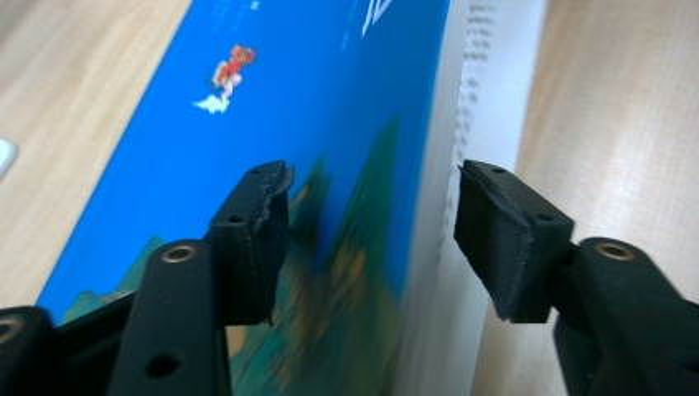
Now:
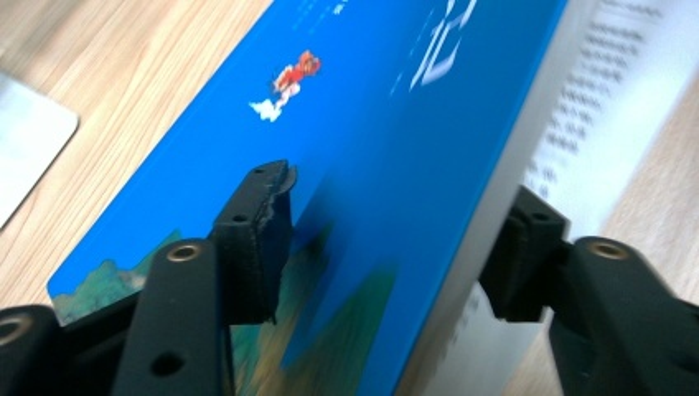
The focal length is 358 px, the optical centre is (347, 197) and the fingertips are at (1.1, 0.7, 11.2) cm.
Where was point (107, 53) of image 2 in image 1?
[45, 78]
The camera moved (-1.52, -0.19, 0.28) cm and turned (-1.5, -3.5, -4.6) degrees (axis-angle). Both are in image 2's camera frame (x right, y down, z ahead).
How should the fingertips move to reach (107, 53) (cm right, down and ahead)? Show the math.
In image 1: (45, 78)
Lens distortion: small
With the camera's turn undone = (45, 78) rotated by (1.5, 3.5, 4.6) degrees = (88, 51)
Parallax in x = 88 - 107 = -19 px
Pixels from centre = 88 - 347 = -259 px
Depth = (focal length * move right - pixels from centre * move ahead) / parallax = (358 * (-1.52) - (-259) * 0.28) / (-19) = (-544.16 - (-72.52)) / (-19) = -471.64 / (-19) = 24.8 cm
Right of the camera: about -16.8 cm
Down from the camera: about -10.1 cm
From the fingertips = (right, down, depth) - fingertips = (-16.8, -10.1, 24.8) - (1.1, 0.7, 11.2) = (-17.9, -10.8, 13.6) cm
Between the fingers? no
